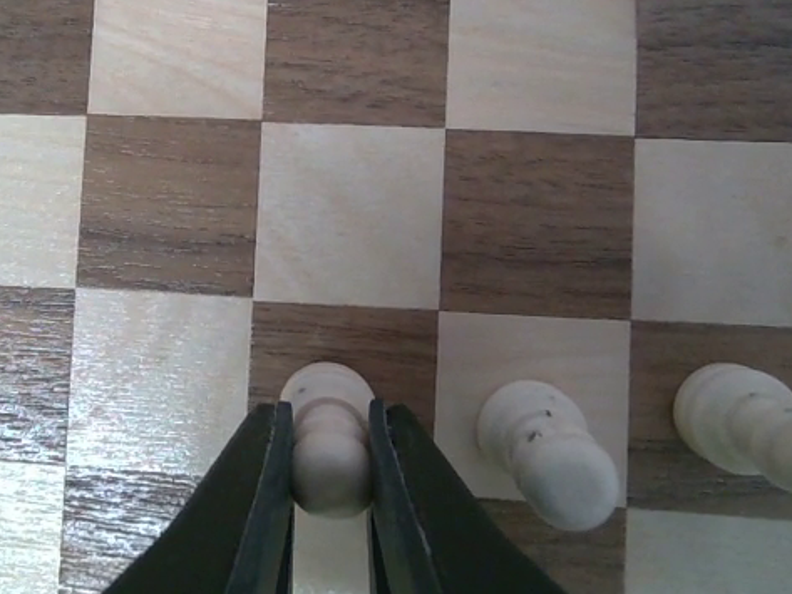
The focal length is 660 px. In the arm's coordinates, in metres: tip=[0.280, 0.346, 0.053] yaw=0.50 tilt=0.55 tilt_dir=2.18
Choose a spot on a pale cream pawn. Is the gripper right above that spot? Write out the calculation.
Pale cream pawn: pixel (740, 417)
Going straight down, the gripper lands at: (329, 444)
Error right in the picture ≈ 0.058 m
Error up in the picture ≈ 0.005 m
Picture right, in the arm's axes = (cos(yaw), sin(yaw)) = (cos(0.50), sin(0.50)) = (0.878, 0.479)
Picture up, in the arm's axes = (-sin(yaw), cos(yaw)) = (-0.479, 0.878)
Move = error right × picture right + error up × picture up = 0.058 × (0.878, 0.479) + 0.005 × (-0.479, 0.878) = (0.049, 0.032) m
Target = tip + move = (0.280, 0.346) + (0.049, 0.032) = (0.329, 0.378) m
Distance to move = √(0.049² + 0.032²) = 0.059 m
Lined up (within 0.02 m)? 0.059 ≥ 0.02, so no
